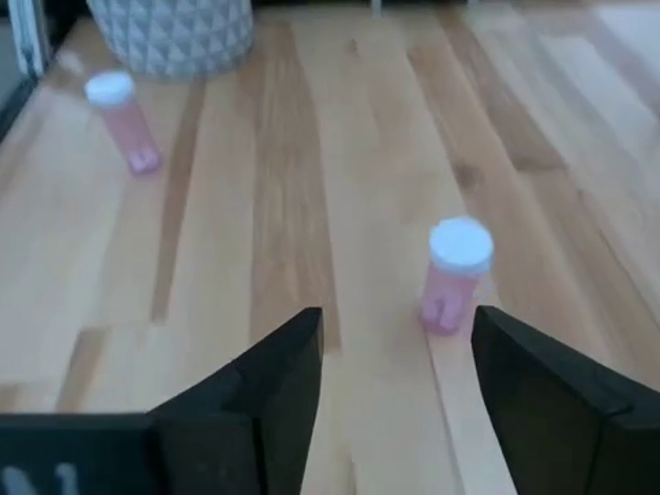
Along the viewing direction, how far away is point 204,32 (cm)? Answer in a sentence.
In camera coordinates, point 204,32 has a depth of 36.7 cm.
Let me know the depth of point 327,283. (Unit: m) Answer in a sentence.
Along the camera's viewing axis, point 327,283 is 0.247 m out.
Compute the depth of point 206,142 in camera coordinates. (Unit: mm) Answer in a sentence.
Point 206,142 appears at a camera distance of 333 mm.
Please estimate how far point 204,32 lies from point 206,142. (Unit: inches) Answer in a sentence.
The distance of point 204,32 from point 206,142 is about 4.1 in.
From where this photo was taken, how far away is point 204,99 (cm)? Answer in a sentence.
Measured from the camera, point 204,99 is 37.0 cm away.
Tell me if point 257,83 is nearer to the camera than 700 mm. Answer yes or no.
yes
